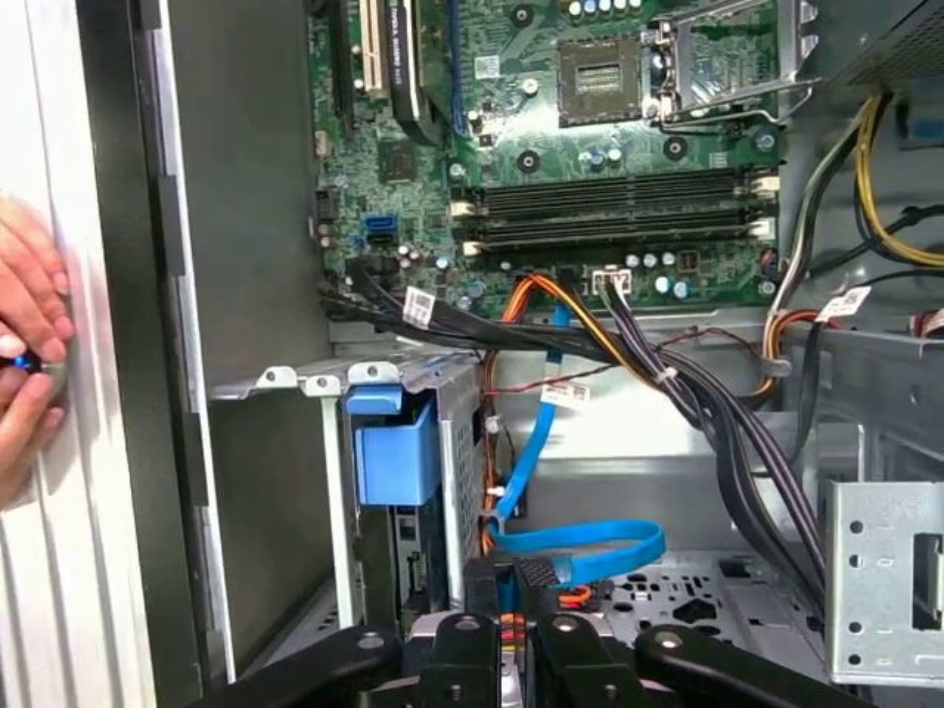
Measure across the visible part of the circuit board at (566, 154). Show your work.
Actual span ≈ 24.3 cm
Opposite edges: (320, 164), (780, 147)
Apparent span = sqrt((780 - 320)^2 + (164 - 147)^2) = 460 px
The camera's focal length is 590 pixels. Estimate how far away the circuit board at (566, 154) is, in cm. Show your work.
Distance from the camera = focal length * actual span / apparent span = 590 * 24.3 / 460 = 31.2 cm
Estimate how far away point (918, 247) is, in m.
0.29
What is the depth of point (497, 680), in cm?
9.5
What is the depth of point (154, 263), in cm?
18.2
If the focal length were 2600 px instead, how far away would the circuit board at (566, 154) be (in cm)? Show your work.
Distance from the camera = focal length * actual span / apparent span = 2600 * 24.3 / 460 = 137.3 cm
